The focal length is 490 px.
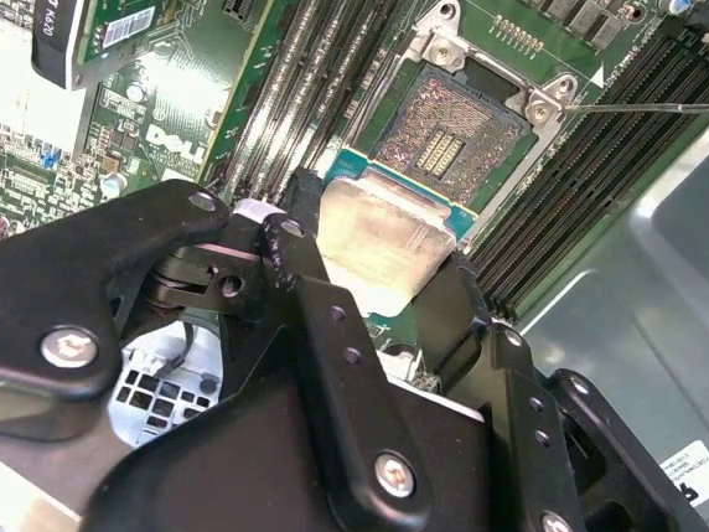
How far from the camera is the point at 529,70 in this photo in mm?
190

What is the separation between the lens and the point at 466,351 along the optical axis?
0.402 feet

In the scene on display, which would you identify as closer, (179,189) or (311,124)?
(179,189)

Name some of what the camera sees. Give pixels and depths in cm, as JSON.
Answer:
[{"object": "cpu", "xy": [384, 236], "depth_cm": 14.3}, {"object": "thin locking lever", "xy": [657, 108], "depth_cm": 19.5}]

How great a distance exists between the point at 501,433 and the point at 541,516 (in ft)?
0.059

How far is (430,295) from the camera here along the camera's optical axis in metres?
0.150

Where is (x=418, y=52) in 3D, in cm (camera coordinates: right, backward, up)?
(2.4, -18.5, 8.0)

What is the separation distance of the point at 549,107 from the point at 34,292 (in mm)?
187

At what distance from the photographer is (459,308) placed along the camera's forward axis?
13.4 cm

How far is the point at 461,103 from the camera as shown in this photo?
0.195m

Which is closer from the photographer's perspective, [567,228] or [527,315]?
[567,228]

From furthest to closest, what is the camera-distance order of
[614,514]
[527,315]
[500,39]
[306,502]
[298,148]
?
[527,315] > [298,148] > [500,39] > [614,514] > [306,502]

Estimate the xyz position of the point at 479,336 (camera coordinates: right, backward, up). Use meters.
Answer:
(0.031, -0.124, -0.018)

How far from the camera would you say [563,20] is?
179 mm

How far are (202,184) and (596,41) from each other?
15.5cm

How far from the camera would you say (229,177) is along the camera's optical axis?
0.695 feet

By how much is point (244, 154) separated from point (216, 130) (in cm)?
3.7

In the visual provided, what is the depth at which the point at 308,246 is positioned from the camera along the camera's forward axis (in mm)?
109
